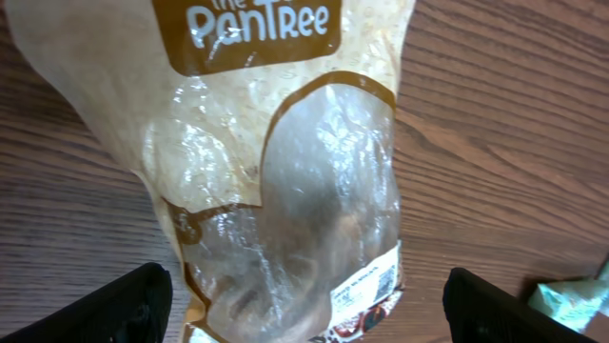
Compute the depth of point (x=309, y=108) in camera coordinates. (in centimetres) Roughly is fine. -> 12 cm.
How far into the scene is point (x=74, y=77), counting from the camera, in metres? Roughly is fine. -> 0.10 m.
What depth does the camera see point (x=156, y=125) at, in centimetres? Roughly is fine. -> 10 cm.
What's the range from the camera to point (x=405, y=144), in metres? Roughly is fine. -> 0.18 m.
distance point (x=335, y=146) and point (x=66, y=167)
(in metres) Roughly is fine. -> 0.11 m.
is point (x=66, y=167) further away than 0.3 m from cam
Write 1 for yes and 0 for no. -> 0
